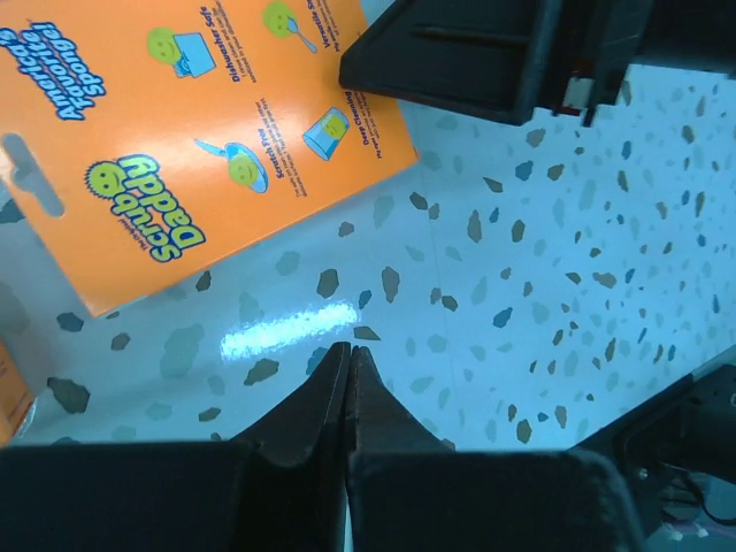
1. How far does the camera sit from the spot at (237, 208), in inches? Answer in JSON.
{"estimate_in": 6.9}
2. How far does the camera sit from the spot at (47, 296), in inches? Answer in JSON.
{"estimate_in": 7.2}
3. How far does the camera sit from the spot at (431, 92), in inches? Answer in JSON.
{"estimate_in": 6.4}
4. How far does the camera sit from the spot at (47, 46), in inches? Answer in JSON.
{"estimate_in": 5.6}
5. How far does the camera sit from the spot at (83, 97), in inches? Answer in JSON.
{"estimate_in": 5.8}
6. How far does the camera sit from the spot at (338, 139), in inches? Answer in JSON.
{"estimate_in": 7.6}
